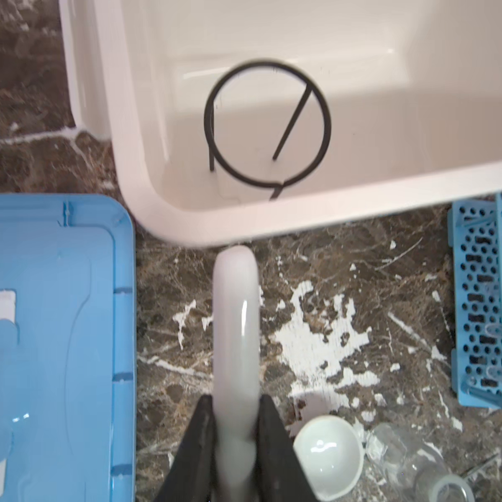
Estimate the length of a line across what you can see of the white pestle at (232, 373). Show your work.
True size ≈ 1.2 cm
Edge pixels: (213, 373), (258, 373)
Size in the image = 258 - 213 = 45 px
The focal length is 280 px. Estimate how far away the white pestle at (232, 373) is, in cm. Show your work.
Depth = focal length × true size / size in the image = 280 × 1.2 / 45 = 7.5 cm
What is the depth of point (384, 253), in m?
0.31
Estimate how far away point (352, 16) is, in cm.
28.3
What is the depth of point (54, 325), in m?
0.27
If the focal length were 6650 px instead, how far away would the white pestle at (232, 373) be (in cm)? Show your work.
Depth = focal length × true size / size in the image = 6650 × 1.2 / 45 = 177.3 cm
